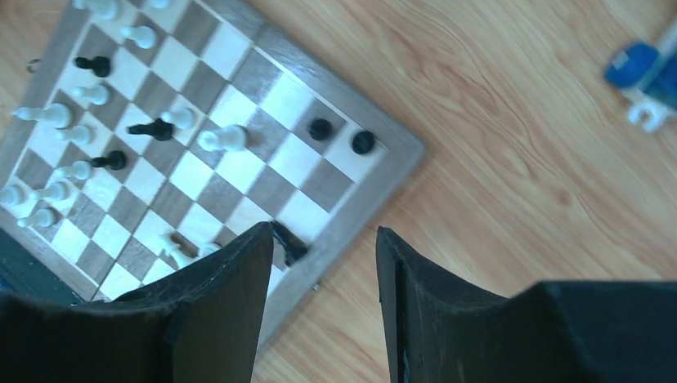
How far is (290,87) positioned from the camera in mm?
249

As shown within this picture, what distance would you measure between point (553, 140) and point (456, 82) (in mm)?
80

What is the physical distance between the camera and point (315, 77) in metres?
0.245

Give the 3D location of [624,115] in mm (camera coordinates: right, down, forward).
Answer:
(196, -52, 240)

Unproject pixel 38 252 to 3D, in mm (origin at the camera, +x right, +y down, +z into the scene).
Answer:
(-270, 55, 312)

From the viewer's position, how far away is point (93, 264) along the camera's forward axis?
0.996 ft

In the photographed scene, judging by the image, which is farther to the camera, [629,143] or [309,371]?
[309,371]

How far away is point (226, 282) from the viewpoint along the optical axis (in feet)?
0.284

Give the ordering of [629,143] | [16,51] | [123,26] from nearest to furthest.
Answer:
[629,143] < [123,26] < [16,51]

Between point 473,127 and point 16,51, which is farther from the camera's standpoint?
point 16,51

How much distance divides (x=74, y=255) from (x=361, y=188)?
26.1 cm

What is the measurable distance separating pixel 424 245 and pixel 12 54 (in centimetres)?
39.9

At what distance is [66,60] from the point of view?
0.276 meters

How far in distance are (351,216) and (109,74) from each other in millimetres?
219

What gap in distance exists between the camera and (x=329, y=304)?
0.301m

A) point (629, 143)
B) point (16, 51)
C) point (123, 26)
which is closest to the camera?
point (629, 143)

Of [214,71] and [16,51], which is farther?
[16,51]

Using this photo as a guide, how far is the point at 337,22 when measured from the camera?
26.1 centimetres

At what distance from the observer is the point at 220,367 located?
81mm

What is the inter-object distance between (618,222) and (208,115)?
0.310 meters

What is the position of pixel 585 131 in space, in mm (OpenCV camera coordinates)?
(173, -43, 245)

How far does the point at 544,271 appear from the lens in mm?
266

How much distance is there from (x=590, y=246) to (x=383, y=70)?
0.201 meters
